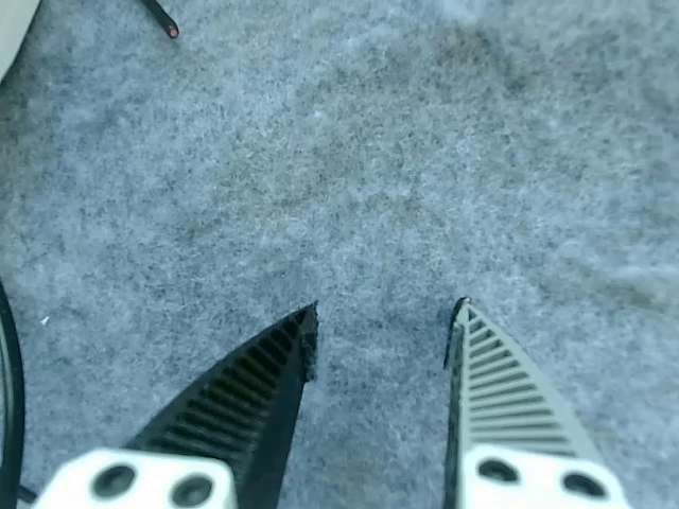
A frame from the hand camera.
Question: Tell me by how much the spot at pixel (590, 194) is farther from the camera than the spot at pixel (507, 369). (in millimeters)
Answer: 37mm.

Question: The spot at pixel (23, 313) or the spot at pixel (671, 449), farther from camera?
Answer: The spot at pixel (23, 313).

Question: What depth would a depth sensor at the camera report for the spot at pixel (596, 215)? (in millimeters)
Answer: 136mm.

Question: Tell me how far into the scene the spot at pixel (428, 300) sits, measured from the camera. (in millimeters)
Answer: 146mm.

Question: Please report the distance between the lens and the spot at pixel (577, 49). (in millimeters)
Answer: 137mm.

